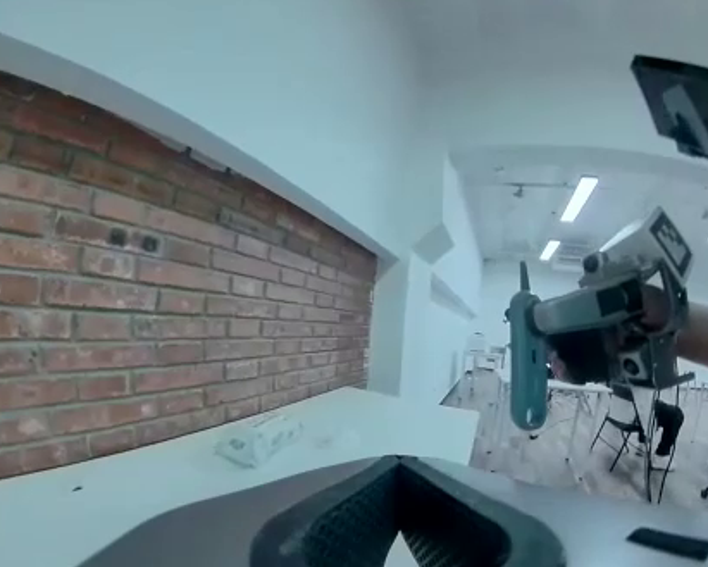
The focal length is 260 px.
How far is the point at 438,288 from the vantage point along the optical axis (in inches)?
90.00

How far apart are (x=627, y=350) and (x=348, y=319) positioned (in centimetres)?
107.4

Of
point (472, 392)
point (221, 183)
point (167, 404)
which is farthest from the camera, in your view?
point (472, 392)

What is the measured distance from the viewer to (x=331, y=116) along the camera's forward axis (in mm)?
818

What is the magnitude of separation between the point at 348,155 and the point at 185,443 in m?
0.979

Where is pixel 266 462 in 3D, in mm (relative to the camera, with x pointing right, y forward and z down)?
(-188, 437, 347)

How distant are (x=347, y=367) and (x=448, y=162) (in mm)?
1261

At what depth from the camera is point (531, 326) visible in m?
0.158

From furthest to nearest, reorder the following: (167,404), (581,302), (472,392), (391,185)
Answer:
1. (472,392)
2. (391,185)
3. (167,404)
4. (581,302)

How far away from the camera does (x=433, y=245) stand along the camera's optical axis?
1427 mm

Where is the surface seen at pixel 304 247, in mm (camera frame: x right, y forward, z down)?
(-176, 933, -129)

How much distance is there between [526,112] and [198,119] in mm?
1600

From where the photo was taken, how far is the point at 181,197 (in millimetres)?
565

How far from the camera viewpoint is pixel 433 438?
23.25 inches

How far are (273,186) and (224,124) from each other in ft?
0.735

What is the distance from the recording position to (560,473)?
4.122 ft

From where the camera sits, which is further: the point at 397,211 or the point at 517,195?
the point at 517,195

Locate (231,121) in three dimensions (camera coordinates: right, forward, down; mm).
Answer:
(-268, 520, -354)

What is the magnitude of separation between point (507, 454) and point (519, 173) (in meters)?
3.004

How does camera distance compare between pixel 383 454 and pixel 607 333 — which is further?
pixel 383 454

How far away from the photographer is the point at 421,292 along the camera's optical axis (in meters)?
1.454

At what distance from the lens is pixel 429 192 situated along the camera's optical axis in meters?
1.305

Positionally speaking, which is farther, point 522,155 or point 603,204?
point 603,204
